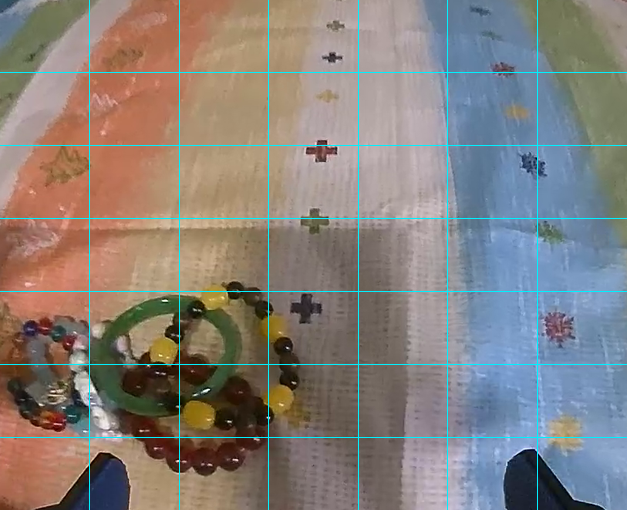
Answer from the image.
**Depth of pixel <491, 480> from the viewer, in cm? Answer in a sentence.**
The camera is 18.8 centimetres from pixel <491, 480>.

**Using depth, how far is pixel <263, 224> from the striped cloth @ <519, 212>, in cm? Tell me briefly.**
Just about 15.4 centimetres.

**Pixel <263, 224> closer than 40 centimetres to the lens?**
yes

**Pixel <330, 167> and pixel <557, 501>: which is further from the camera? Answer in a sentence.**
Pixel <330, 167> sits farther back.

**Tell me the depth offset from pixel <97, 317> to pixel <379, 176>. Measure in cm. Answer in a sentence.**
It's 4.2 centimetres deeper.

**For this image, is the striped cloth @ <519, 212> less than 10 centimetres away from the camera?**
no

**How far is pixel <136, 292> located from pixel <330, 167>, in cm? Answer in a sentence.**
They're about 13.9 centimetres apart.

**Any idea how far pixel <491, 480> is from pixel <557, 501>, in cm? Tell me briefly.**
Somewhere around 12.5 centimetres.

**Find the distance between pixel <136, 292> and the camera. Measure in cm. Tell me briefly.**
Maybe 25.5 centimetres.

